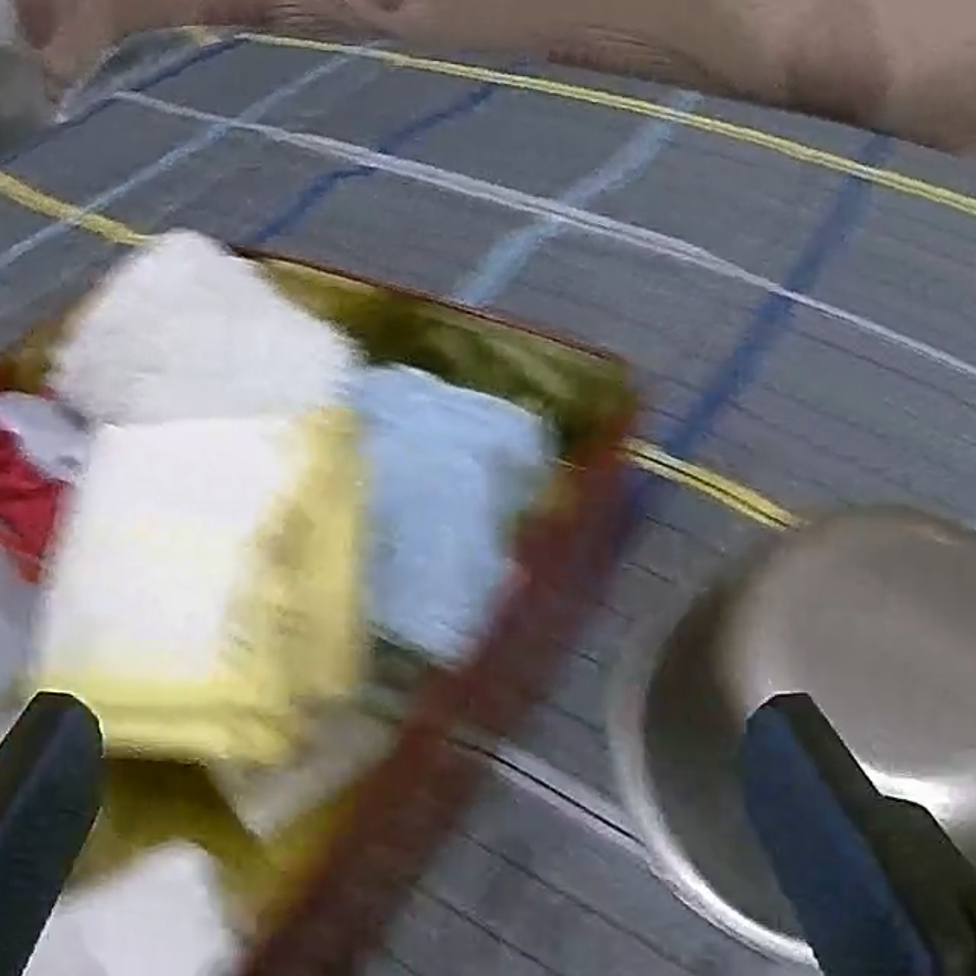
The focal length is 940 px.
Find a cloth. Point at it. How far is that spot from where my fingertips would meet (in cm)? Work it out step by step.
Where the fingertips would meet: pixel (431, 711), depth: about 12.9 cm
Cloth: pixel (185, 328), depth: about 22.5 cm
Ahead = object depth - fingertip depth = 22.5 - 12.9 = 9.6 cm
Right of the fingertips: about -6.0 cm
Down from the fingertips: about -6.7 cm
Total distance = sqrt(ahead^2 + right^2 + down^2) = sqrt(9.6^2 + (-6.0)^2 + (-6.7)^2) = 13.2 cm
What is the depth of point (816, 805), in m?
0.09
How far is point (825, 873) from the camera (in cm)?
8.3
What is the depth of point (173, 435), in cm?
19.8
